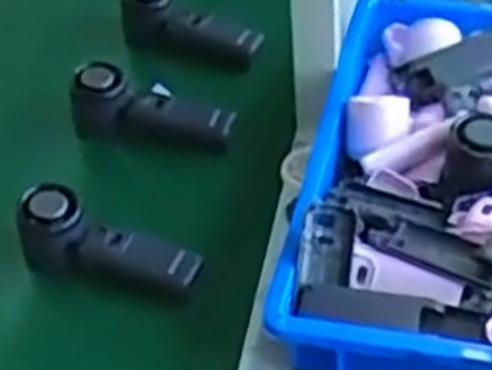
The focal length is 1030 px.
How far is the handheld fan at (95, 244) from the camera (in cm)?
87.5
